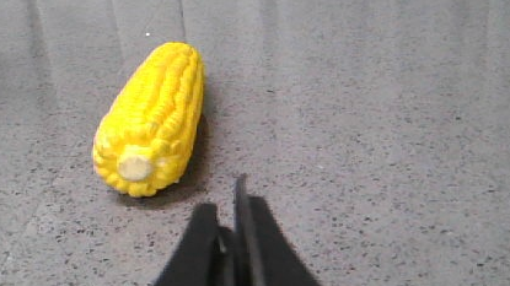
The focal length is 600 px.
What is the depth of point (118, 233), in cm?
29.0
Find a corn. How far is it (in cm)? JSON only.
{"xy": [143, 144], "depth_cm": 29.7}
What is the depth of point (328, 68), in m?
0.472
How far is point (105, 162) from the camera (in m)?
0.300
